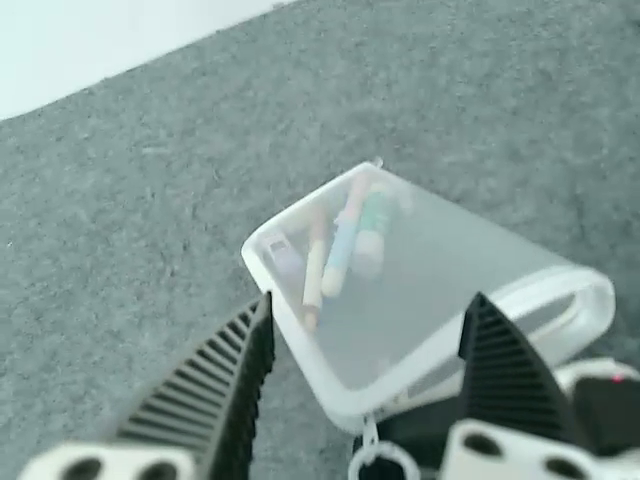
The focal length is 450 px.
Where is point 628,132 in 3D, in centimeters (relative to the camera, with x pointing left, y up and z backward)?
(-22.5, 8.1, -33.0)

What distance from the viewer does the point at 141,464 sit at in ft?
0.233

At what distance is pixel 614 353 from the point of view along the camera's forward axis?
0.277 metres

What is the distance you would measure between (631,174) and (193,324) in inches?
12.74

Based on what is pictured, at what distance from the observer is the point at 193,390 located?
0.088 m

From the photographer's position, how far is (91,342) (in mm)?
317

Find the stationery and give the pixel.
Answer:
(340,241)

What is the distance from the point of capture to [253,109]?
0.382 m

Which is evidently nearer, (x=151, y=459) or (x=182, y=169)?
(x=151, y=459)

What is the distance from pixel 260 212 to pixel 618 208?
25.1 cm

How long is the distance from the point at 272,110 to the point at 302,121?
0.095 ft

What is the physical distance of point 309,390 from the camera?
28.8 cm

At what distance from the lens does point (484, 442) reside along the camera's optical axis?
2.81 inches

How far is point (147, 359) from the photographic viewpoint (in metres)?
0.308

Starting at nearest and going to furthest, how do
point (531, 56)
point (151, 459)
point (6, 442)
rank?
point (151, 459) < point (6, 442) < point (531, 56)

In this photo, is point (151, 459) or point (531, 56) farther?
point (531, 56)

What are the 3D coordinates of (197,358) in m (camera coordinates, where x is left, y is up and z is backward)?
(0.025, -0.024, -0.094)

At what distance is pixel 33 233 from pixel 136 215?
85 millimetres
